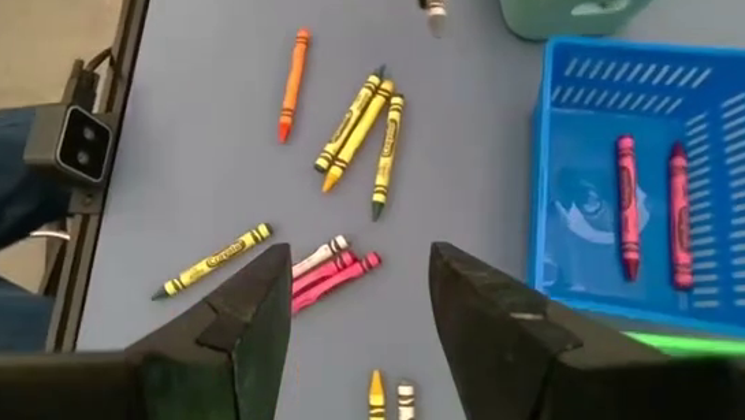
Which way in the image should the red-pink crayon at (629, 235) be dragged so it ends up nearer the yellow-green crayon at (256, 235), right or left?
left
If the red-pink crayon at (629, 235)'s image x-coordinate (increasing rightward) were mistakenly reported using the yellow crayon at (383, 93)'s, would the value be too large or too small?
too small
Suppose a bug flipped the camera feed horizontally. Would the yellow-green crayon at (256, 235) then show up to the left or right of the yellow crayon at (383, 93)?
right
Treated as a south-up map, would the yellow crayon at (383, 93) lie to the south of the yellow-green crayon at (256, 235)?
yes
